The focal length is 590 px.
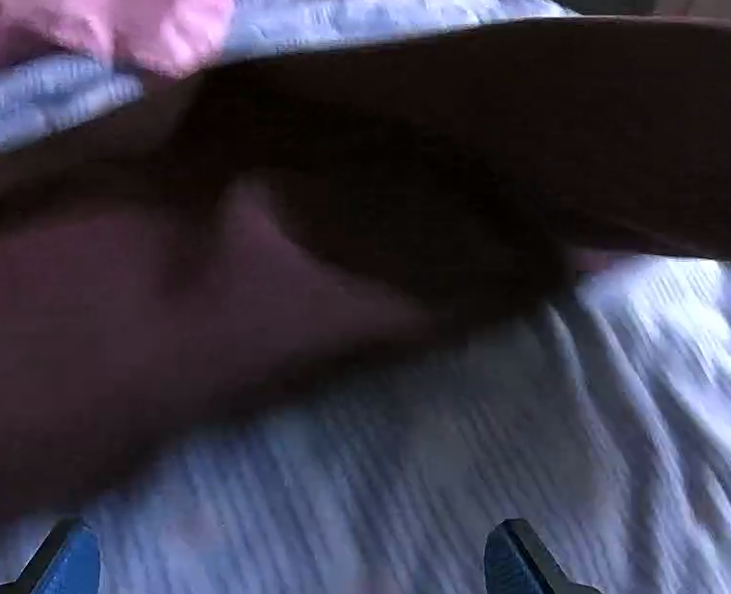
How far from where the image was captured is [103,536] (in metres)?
0.19

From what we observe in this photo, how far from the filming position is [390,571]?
19.2cm

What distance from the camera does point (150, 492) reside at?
0.20 m

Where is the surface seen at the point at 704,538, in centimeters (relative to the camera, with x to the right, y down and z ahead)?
(15.2, 9.8, 21.3)

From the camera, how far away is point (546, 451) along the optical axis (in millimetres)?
235

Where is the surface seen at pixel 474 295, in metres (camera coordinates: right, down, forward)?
(0.052, -0.002, 0.281)

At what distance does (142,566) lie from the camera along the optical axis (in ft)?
0.59

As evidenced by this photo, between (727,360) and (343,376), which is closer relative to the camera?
(343,376)

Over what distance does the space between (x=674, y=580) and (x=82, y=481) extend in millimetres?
242

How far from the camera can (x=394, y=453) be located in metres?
0.23

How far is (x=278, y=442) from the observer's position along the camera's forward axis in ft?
0.73

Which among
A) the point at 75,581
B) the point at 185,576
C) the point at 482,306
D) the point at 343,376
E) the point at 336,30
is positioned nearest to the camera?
the point at 75,581

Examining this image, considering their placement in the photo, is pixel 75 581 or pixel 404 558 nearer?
pixel 75 581

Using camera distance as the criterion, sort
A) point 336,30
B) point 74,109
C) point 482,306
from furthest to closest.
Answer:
1. point 336,30
2. point 74,109
3. point 482,306

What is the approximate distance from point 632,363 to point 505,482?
4.05 inches

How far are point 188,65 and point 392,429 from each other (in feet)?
1.18

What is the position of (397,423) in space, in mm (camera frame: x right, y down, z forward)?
(13, 50, 236)

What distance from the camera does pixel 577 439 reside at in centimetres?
24.1

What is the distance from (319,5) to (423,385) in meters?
0.47

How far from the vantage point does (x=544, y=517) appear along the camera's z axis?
8.39 inches

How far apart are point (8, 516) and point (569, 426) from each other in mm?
234

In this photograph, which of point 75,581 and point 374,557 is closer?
point 75,581

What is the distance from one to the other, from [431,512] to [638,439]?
10.8 cm
